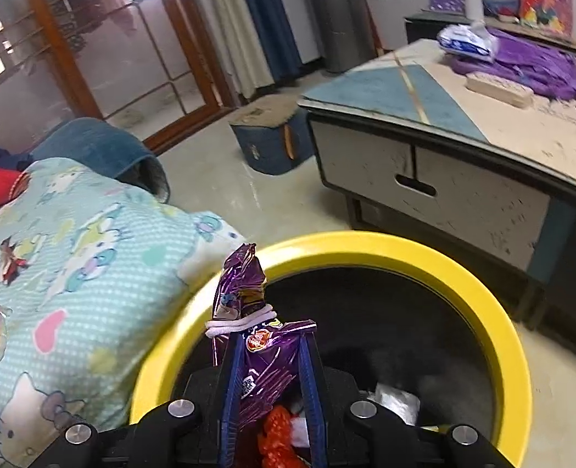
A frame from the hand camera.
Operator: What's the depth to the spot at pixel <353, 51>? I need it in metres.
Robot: 2.010 metres.
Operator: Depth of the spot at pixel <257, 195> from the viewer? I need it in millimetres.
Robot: It's roughly 1301 millimetres from the lens.
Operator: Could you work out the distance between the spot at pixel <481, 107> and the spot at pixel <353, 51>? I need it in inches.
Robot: Just about 68.3 inches.
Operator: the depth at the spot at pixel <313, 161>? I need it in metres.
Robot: Roughly 1.378 metres.
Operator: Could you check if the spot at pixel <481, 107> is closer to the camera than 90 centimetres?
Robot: yep
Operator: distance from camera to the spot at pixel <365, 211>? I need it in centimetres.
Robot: 95.5 centimetres or so.
